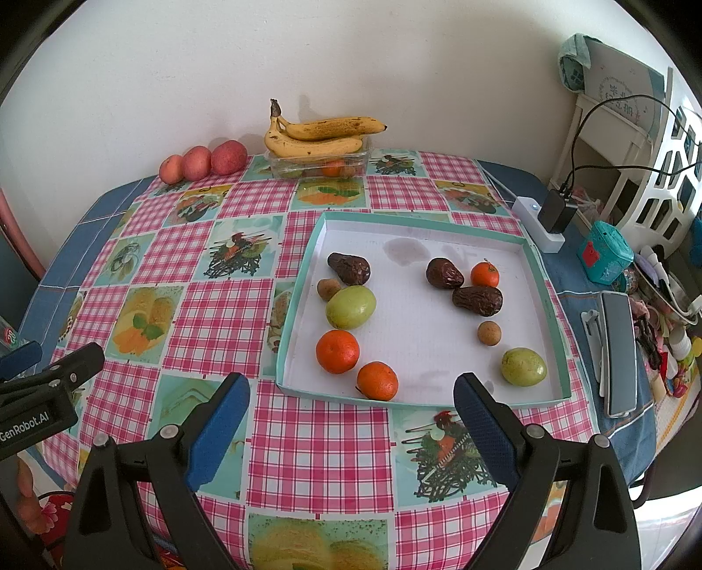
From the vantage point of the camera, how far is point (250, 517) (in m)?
0.158

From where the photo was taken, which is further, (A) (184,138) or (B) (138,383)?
(A) (184,138)

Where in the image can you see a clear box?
(320, 166)

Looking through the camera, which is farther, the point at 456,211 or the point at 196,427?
the point at 456,211

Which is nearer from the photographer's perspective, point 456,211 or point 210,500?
point 210,500

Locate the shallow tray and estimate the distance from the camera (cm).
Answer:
(302, 281), 28.2 cm

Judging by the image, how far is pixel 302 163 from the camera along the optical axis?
395mm

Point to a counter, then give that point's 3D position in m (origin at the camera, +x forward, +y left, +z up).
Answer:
(210, 325), at (0.275, 0.157, -0.027)

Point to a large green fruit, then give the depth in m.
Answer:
(351,307), 0.244 m

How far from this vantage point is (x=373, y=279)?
0.305 metres

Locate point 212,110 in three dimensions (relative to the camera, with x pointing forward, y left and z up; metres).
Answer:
(0.427, 0.305, 0.425)

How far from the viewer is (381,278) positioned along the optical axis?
12.03 inches

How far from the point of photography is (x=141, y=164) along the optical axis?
1.622 ft

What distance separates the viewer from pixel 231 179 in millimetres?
464

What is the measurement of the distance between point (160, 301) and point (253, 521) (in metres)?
0.286

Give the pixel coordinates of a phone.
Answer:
[618,351]

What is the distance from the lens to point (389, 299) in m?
0.289

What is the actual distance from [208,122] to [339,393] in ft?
2.038

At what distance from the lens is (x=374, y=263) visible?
1.048ft

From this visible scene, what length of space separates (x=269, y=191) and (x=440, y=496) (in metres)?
0.471

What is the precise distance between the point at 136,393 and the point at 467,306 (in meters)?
0.380

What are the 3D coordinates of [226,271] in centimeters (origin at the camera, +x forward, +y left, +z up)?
(32.0, 15.8, 3.8)
